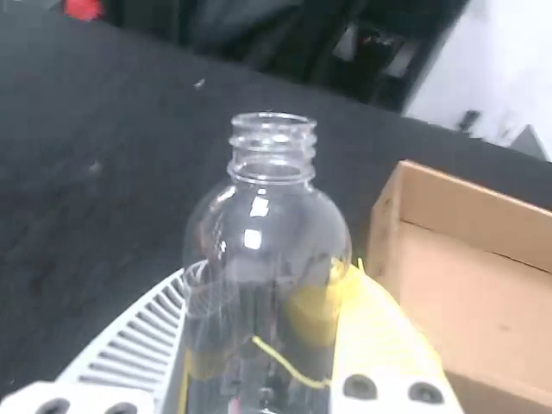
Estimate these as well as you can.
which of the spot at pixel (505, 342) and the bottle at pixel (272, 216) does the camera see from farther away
the spot at pixel (505, 342)
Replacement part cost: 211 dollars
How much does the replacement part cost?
211 dollars
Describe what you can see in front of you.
A clear, uncapped plastic bottle stands between the two gripper fingers, one whitish and one yellow. An open cardboard box sits to the right on a dark surface. The background is blurry, with dark shapes and a bright white area at the upper right.
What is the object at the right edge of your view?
An open cardboard box
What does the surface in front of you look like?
A dark, nearly black tabletop
